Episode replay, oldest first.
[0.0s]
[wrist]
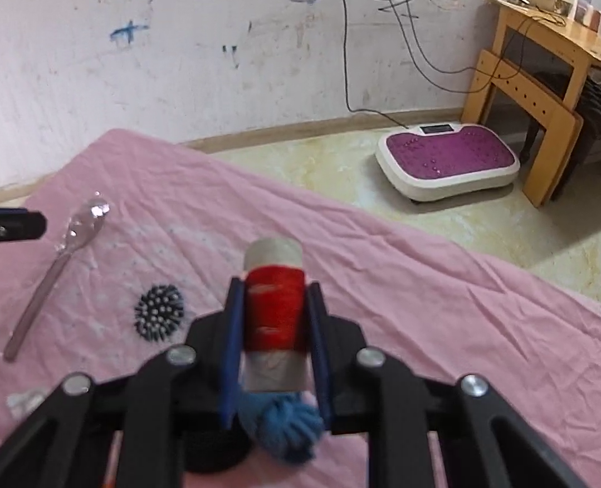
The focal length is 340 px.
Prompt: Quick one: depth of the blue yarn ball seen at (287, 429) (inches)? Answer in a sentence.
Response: Seen from the camera, the blue yarn ball seen at (287, 429) lies at a depth of 5.6 in.

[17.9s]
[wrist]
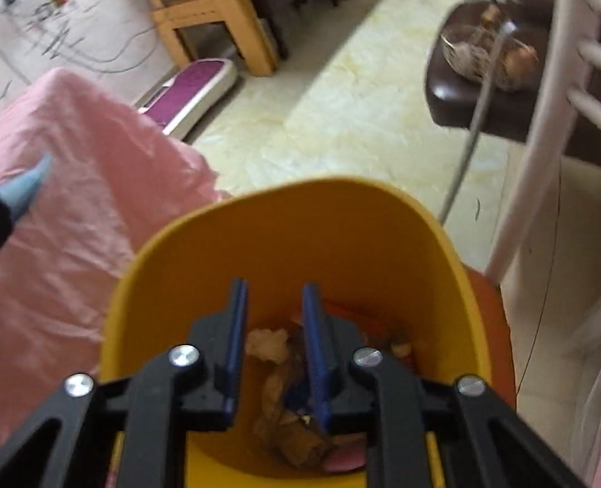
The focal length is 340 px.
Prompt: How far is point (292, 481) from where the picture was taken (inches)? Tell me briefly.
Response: The depth at point (292, 481) is 9.7 in.

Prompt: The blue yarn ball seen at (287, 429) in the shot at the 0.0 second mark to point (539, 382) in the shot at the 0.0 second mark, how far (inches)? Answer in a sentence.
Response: The actual distance between the blue yarn ball seen at (287, 429) in the shot at the 0.0 second mark and point (539, 382) in the shot at the 0.0 second mark is close to 6.4 in.

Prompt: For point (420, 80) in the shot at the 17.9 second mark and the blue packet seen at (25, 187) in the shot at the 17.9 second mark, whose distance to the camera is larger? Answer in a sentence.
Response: In terms of distance to the camera, between point (420, 80) in the shot at the 17.9 second mark and the blue packet seen at (25, 187) in the shot at the 17.9 second mark the larger belongs to point (420, 80) in the shot at the 17.9 second mark.

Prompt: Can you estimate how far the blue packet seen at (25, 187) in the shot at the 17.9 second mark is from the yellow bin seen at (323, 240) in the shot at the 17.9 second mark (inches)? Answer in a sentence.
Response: In the real scene, the yellow bin seen at (323, 240) in the shot at the 17.9 second mark and the blue packet seen at (25, 187) in the shot at the 17.9 second mark are separated by 7.7 in, point to point.

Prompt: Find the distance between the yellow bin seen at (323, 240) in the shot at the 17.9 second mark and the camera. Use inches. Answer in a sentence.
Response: The yellow bin seen at (323, 240) in the shot at the 17.9 second mark sits 9.7 in from the camera.

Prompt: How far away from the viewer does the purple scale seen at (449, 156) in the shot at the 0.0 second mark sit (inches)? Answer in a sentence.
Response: From the lens, the purple scale seen at (449, 156) in the shot at the 0.0 second mark is about 51.3 in away.

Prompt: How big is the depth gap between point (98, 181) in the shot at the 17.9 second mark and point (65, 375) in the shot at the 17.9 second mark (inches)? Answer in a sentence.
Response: Point (98, 181) in the shot at the 17.9 second mark is farther from the camera than point (65, 375) in the shot at the 17.9 second mark by 4.5 in.

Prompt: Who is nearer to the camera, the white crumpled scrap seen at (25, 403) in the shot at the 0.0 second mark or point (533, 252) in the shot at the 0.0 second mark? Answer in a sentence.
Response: In the depth comparison of the white crumpled scrap seen at (25, 403) in the shot at the 0.0 second mark and point (533, 252) in the shot at the 0.0 second mark, the closer one is the white crumpled scrap seen at (25, 403) in the shot at the 0.0 second mark.

